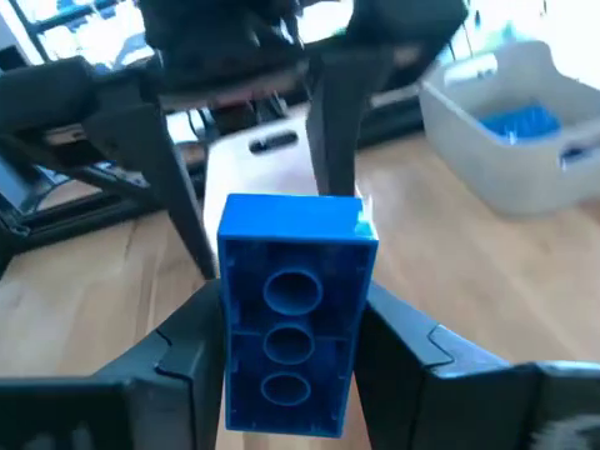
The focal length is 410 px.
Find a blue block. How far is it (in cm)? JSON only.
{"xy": [295, 241], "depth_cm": 7.9}
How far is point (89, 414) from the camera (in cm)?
3.5
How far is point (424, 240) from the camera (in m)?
0.366
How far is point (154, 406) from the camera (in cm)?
4.6
